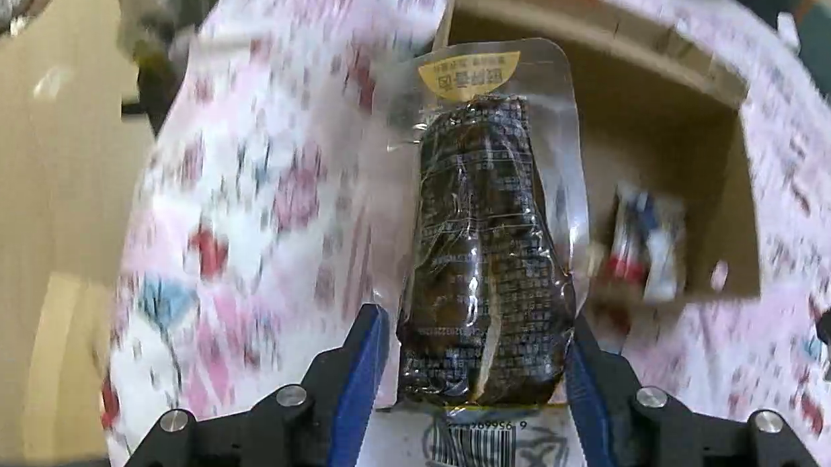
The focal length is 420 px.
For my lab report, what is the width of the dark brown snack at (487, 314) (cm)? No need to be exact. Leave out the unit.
4
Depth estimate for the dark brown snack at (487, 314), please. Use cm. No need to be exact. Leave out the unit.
11
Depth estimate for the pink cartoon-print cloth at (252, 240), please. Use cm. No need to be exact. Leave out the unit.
28
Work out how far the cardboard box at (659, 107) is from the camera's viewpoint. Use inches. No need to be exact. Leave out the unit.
14
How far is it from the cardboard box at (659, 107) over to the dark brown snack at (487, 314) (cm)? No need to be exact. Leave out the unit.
32
